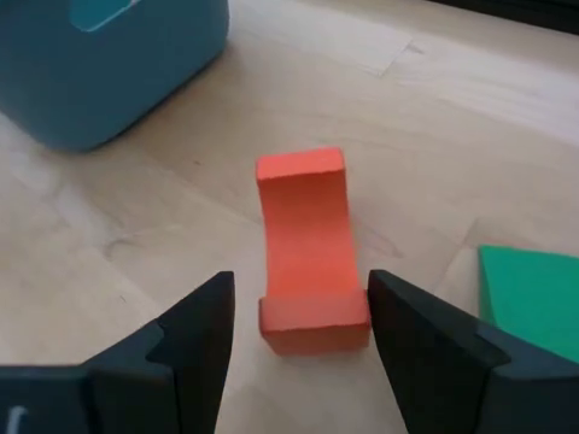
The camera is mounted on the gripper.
To fit around the red-orange arch-shaped block at (305, 246), the fingers should spread 1 in.
The depth of the green block at (544, 300) is 4 in.
